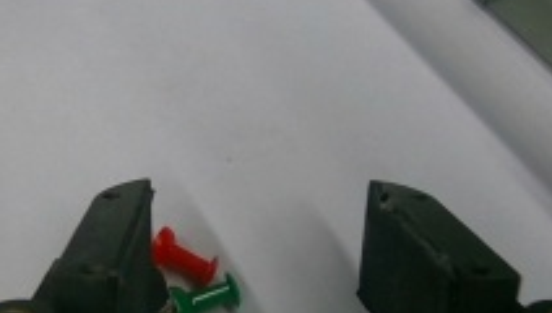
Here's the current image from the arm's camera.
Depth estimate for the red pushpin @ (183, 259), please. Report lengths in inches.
Approx. 4.4 inches.
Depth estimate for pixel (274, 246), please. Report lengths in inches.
Approx. 4.6 inches.
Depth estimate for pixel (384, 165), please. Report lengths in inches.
Approx. 5.0 inches.
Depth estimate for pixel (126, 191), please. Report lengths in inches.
Approx. 3.5 inches.
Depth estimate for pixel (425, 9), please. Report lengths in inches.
Approx. 5.7 inches.
